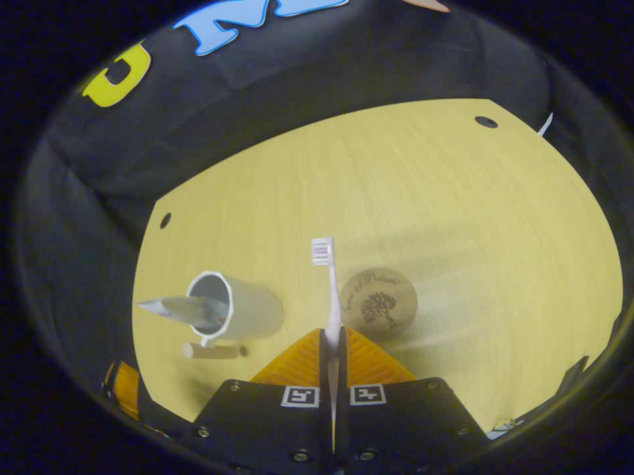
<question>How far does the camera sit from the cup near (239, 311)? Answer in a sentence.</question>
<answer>The camera is 17.8 cm from the cup near (239, 311).</answer>
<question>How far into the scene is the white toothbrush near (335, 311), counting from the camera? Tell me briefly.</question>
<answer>Close to 14.2 cm.</answer>
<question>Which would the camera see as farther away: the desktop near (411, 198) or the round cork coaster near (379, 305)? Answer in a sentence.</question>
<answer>That's the desktop.</answer>
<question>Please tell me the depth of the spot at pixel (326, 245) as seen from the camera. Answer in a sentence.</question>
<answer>It's roughly 15.3 cm from the lens.</answer>
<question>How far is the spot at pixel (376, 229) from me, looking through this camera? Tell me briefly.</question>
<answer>27.5 cm from the camera.</answer>
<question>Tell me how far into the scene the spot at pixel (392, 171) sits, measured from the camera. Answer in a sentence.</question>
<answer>I'd say 32.1 cm.</answer>
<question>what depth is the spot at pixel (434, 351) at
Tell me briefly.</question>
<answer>16.6 cm from the camera.</answer>
